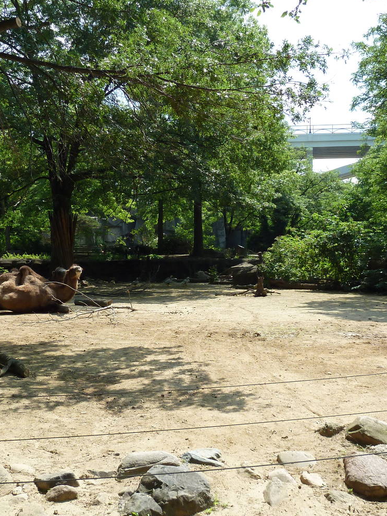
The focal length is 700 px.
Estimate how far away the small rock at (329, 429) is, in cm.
681.4
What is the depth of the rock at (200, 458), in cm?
591.2
